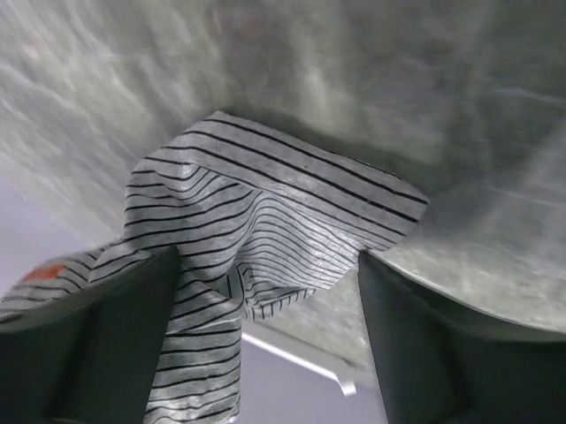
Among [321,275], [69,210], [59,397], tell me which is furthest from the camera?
[69,210]

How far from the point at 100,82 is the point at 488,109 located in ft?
0.495

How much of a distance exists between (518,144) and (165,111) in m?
0.128

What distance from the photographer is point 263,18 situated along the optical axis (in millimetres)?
91

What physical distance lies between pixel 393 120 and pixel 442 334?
6.0 cm

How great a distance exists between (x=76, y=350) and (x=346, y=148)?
93 mm

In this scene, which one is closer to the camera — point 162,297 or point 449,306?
point 449,306

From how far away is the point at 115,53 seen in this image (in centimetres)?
13.0

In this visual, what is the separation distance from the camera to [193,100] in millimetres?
132

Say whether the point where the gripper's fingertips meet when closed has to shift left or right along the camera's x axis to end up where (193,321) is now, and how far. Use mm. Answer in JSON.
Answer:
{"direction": "left", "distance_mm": 29}

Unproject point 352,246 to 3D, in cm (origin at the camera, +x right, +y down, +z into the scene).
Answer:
(3.0, 1.4, 14.6)

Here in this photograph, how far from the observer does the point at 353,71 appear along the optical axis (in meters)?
0.092

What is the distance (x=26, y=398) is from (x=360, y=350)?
0.308m

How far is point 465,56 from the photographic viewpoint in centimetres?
7.6

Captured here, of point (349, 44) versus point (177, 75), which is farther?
point (177, 75)

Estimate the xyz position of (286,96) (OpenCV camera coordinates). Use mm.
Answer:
(1, -37, 110)

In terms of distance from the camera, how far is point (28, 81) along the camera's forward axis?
0.182m

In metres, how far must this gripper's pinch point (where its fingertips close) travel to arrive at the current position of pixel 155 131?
0.080

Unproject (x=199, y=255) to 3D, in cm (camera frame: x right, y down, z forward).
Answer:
(-3.3, 1.7, 13.9)

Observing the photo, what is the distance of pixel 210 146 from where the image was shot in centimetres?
12.1

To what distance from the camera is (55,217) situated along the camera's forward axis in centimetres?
48.8

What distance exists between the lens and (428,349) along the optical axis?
0.070 m

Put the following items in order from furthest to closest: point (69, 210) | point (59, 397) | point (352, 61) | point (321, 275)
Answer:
point (69, 210) > point (321, 275) > point (352, 61) > point (59, 397)

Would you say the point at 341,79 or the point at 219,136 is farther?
the point at 219,136

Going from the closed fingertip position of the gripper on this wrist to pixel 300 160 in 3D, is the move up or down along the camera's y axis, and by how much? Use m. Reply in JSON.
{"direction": "up", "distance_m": 0.036}

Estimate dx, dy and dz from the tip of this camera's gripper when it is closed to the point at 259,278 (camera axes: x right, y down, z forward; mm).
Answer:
(-6, 16, 33)

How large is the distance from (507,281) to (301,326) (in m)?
0.243
